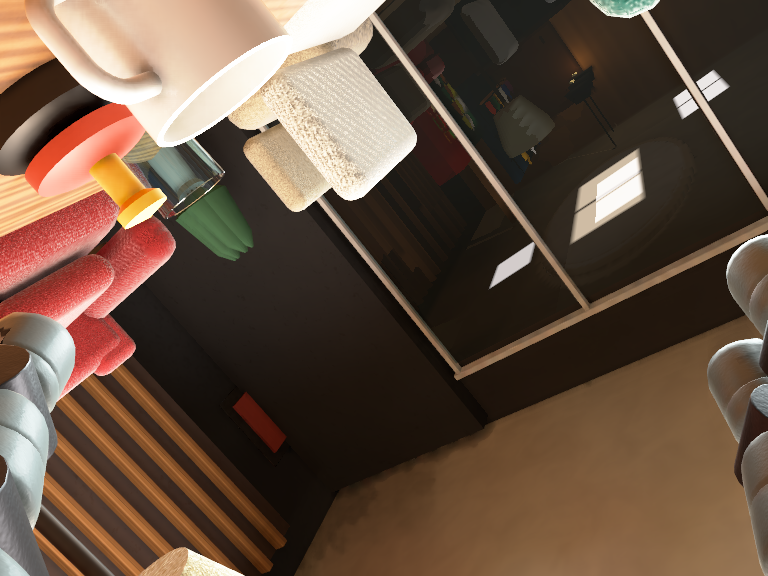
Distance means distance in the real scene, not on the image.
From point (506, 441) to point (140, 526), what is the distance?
2752 millimetres

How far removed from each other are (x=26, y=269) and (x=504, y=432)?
148.35 inches

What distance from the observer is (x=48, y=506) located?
3798mm

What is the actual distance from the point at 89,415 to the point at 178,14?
14.460 feet

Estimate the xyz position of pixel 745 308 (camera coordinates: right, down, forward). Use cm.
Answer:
(6.6, 0.4, 11.2)

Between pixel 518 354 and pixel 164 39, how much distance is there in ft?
16.080

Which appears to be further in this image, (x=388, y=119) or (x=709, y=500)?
(x=709, y=500)

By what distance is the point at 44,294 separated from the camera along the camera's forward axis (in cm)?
260.7

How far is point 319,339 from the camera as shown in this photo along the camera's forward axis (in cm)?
534.9

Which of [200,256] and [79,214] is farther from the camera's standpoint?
[200,256]

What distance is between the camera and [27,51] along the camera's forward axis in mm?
345

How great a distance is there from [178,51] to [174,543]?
4604 mm

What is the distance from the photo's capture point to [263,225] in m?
4.991

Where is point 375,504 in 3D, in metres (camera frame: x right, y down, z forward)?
(-0.076, 1.945, 5.572)

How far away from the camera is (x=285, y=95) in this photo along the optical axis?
2.254m

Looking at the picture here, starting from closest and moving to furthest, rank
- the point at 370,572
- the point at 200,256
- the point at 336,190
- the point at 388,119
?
the point at 336,190 → the point at 388,119 → the point at 370,572 → the point at 200,256

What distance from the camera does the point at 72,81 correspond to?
376 mm

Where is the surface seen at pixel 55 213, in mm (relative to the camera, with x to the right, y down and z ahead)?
(-1413, -320, 2668)

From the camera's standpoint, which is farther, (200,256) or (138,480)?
(200,256)

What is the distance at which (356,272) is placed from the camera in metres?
4.908

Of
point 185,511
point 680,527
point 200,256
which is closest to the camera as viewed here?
point 680,527

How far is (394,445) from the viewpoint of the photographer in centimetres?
563.6

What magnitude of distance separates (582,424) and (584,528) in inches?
39.12
